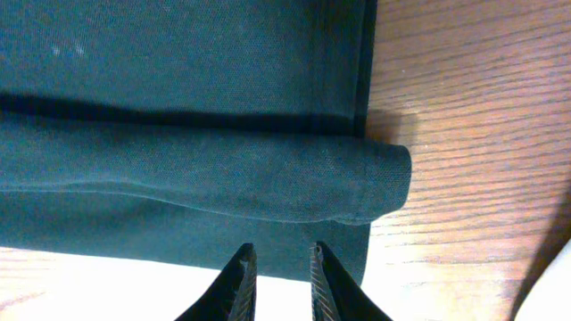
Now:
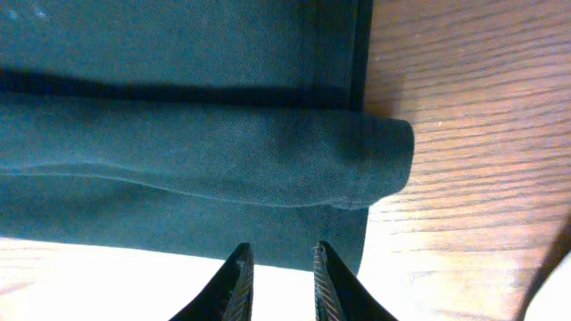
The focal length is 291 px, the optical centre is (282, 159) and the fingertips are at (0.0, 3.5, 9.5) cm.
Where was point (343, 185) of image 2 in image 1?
[347, 203]
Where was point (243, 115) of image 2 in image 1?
[258, 140]
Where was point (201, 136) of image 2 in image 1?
[220, 159]
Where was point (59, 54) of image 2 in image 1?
[94, 84]
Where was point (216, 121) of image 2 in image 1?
[233, 146]
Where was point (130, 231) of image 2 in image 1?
[148, 244]
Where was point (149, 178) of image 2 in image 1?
[170, 196]
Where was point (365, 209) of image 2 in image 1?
[367, 225]
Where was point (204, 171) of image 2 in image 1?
[221, 190]
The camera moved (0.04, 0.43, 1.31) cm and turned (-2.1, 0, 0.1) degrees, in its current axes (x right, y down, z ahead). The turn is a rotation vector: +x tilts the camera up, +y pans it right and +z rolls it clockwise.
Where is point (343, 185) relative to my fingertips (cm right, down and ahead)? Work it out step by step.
Match in image 1: (347, 203)
Lens distortion: small
With the camera's turn undone = (347, 203) rotated by (2.1, 0, -0.1) degrees = (347, 192)
Disparity in y = 192 - 185 = 7 px, too small to triangulate
Estimated depth ≈ 11.3 cm
Right of the camera = (x - centre x) * depth / focal length = (343 - 282) * 11.3 / 291 = 2.4 cm
Down from the camera = (y - centre y) * depth / focal length = (185 - 159) * 11.3 / 291 = 1.0 cm
Offset = (right, down, depth) - fingertips = (2.4, 1.0, 11.3) - (0.0, 3.5, 9.5) = (2.4, -2.5, 1.8) cm
Between the fingers? no
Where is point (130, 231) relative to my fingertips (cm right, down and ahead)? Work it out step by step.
Match in image 1: (148, 244)
Lens distortion: small, but the point shifts too little to triangulate reliably
Estimated depth ≈ 16.3 cm
Right of the camera = (x - centre x) * depth / focal length = (130 - 282) * 16.3 / 291 = -8.5 cm
Down from the camera = (y - centre y) * depth / focal length = (231 - 159) * 16.3 / 291 = 4.0 cm
Offset = (right, down, depth) - fingertips = (-8.5, 4.0, 16.3) - (0.0, 3.5, 9.5) = (-8.5, 0.5, 6.8) cm
Between the fingers? no
